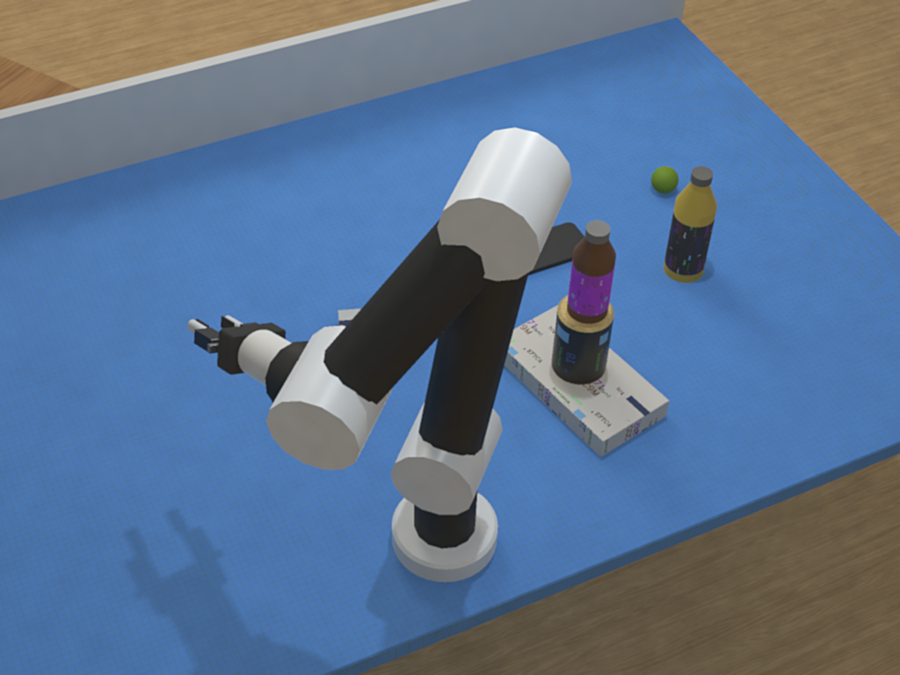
Q1. Looking at this photo, what's the depth of the box @ (587,405)? [feet] Answer in JSON.
A1. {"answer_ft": 6.1}

Q2. Quick one: depth of the can? [feet] Answer in JSON.
A2. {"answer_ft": 6.0}

Q3. Depth reading at the bottle @ (591,275)? [feet] Answer in JSON.
A3. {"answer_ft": 5.7}

